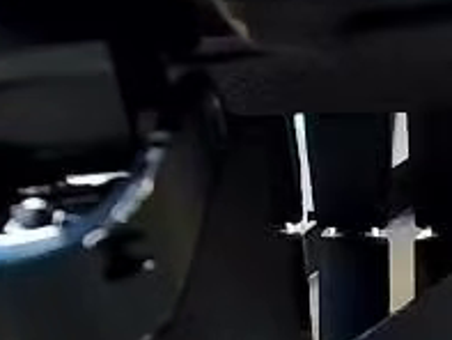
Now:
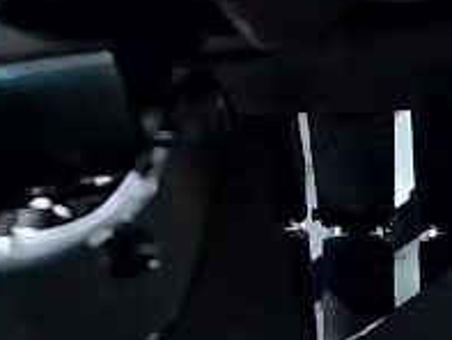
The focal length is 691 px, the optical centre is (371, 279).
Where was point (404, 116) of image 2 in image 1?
moved
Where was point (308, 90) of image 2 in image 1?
on the gripper
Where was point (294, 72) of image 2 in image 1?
on the gripper
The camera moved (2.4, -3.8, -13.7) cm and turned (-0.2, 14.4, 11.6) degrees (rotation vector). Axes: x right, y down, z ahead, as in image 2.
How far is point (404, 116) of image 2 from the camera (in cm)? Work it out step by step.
Match in image 1: it moved, so can't triangulate
Depth by eye ≈ 10.4 cm
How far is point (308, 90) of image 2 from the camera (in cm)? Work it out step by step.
Match in image 1: it moves with the camera, so can't triangulate
Depth by eye ≈ 6.5 cm
